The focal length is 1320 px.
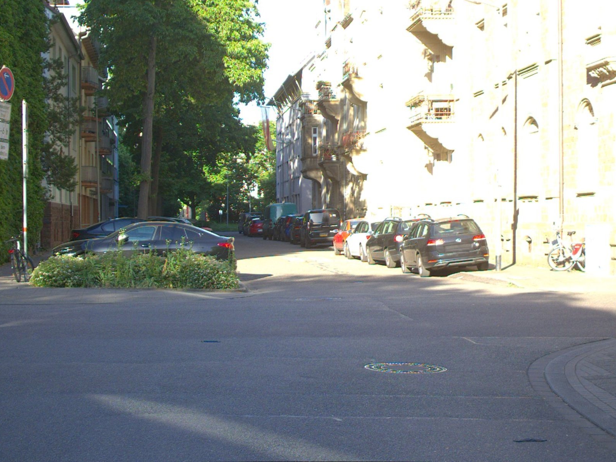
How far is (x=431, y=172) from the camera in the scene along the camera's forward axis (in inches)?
2069

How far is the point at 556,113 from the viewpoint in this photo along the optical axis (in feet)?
111

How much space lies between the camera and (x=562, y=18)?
3313cm

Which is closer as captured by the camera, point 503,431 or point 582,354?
point 503,431

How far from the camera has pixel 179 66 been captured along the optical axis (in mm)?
55458

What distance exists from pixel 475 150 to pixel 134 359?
105 ft

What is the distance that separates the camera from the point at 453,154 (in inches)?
1845

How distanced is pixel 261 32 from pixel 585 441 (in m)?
40.2

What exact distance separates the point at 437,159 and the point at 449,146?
3.94 m

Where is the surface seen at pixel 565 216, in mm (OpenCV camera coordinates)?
(6453, -368, 33059)

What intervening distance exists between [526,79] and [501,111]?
4.23 m

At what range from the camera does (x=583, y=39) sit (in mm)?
32260

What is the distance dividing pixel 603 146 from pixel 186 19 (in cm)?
1945

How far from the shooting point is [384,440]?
8570 mm

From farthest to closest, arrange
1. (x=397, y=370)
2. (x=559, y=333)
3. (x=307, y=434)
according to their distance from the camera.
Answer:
(x=559, y=333), (x=397, y=370), (x=307, y=434)

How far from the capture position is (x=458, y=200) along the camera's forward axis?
150 feet

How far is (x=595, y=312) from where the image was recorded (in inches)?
736

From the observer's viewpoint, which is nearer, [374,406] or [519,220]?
[374,406]

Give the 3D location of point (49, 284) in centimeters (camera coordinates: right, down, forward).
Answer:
(-518, 106, 2642)

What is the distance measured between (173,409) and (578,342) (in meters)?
6.81

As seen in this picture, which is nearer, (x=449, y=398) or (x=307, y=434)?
(x=307, y=434)

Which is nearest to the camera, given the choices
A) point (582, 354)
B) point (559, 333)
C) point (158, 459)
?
point (158, 459)

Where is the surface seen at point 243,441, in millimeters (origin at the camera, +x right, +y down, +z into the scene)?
(-414, 1337, 8447)
